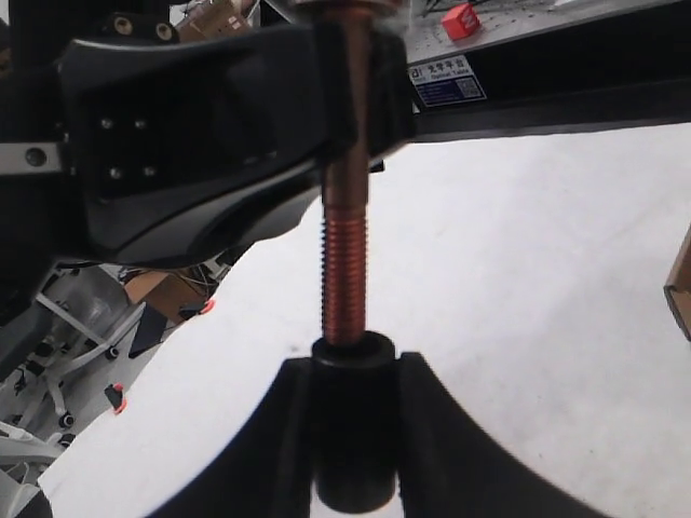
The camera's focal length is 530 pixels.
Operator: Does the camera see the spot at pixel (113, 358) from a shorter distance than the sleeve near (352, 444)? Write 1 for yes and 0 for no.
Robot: 0
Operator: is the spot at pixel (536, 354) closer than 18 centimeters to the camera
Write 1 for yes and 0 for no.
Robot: 0
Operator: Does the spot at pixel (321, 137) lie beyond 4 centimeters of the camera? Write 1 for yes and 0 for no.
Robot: 1
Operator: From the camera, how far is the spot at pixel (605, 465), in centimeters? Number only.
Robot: 28.9
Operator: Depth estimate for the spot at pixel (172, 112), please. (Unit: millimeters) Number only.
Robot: 121
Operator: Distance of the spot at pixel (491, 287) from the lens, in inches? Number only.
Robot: 17.0
